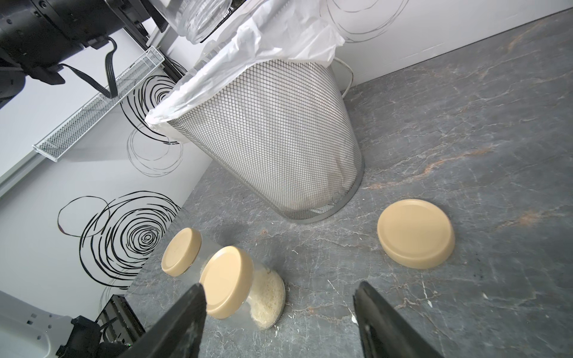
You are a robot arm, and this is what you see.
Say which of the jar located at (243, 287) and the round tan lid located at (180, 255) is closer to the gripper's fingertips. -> The jar
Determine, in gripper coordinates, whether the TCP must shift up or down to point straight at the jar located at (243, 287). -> Down
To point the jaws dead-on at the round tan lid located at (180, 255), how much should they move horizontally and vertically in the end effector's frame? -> Left 182 mm and down 187 mm
